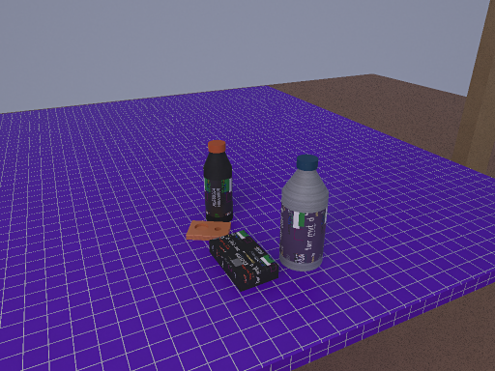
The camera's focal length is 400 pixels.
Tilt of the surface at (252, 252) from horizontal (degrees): 0
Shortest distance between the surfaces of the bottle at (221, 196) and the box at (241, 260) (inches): 2.7
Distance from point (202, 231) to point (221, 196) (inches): 2.7
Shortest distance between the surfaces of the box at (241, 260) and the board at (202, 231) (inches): 0.5
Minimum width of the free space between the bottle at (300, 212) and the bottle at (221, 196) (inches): 4.9
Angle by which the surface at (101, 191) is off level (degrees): 0
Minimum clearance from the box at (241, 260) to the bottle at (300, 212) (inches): 0.9
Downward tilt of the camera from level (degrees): 26
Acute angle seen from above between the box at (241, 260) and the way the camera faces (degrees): 29
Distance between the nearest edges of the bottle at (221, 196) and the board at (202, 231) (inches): 0.2
